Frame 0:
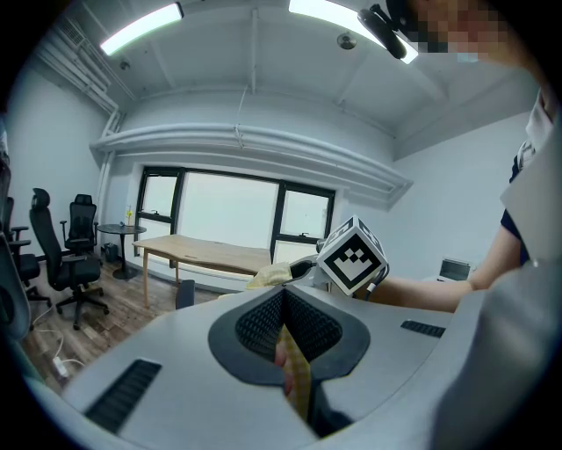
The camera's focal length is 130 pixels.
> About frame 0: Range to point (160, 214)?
The camera is 6.4 ft from point (160, 214).
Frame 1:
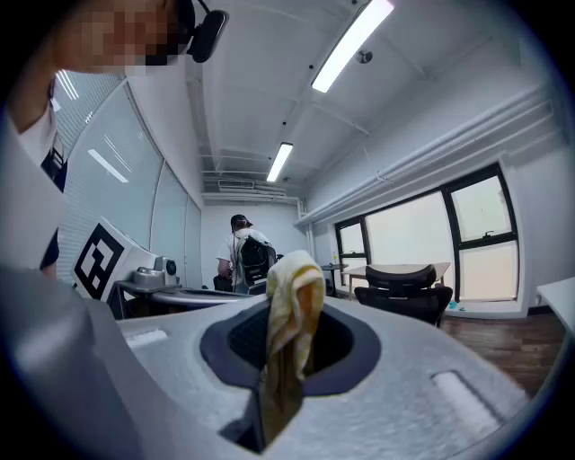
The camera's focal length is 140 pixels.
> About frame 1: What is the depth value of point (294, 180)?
Close to 14.1 ft.
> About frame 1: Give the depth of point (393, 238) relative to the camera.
7.6 ft, roughly.
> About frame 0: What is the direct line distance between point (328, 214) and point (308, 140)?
4.4 ft
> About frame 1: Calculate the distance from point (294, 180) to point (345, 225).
7.1 ft
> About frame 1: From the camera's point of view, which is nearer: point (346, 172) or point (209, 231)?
The nearer one is point (346, 172).
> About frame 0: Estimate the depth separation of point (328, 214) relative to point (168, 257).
4.3 ft, approximately.
